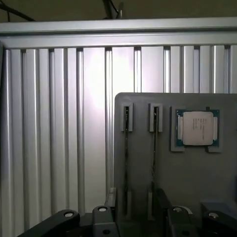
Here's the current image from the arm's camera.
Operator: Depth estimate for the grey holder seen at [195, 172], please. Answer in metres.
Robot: 0.254 metres.
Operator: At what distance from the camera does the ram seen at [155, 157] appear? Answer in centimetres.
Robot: Approximately 25.4 centimetres.
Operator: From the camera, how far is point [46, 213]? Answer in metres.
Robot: 0.273 metres or so.
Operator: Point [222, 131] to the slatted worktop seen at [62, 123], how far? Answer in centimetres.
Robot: About 21.0 centimetres, straight-line.
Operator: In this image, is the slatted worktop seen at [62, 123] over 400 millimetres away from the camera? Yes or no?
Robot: no
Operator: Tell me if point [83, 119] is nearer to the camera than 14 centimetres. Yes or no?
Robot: no
